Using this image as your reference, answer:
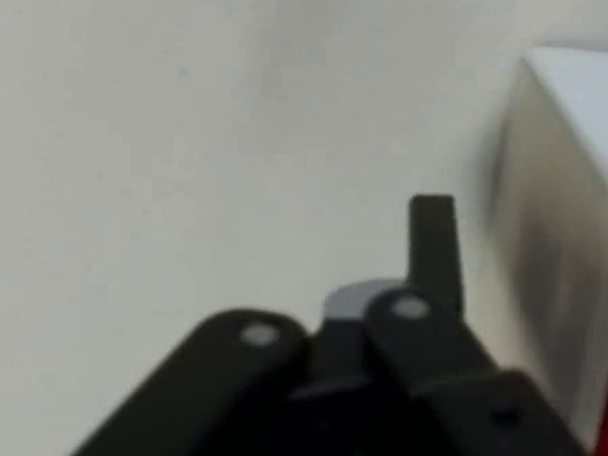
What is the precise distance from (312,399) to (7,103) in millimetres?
90

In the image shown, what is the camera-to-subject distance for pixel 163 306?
0.645 feet

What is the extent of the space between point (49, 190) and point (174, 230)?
23mm

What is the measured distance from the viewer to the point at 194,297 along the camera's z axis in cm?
19.6

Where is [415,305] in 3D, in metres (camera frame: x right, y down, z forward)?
(0.014, 0.010, 0.126)

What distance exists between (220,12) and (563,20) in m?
0.060

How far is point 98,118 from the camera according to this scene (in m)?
0.179

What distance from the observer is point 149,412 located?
0.107m

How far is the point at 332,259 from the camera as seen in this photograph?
7.54 inches

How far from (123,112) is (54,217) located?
25mm

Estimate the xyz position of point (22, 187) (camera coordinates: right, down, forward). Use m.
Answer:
(-0.050, -0.008, 0.185)

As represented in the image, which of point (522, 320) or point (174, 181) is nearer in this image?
point (522, 320)

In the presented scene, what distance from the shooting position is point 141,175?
0.184 metres

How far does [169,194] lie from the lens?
18.5 cm

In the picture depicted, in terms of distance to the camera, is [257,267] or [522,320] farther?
[257,267]

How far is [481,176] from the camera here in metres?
0.184

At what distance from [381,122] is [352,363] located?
6.6 centimetres

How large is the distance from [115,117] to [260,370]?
0.080 metres

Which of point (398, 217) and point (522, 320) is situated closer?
point (522, 320)

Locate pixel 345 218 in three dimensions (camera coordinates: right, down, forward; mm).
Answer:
(8, -2, 188)

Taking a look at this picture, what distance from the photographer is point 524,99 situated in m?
0.169
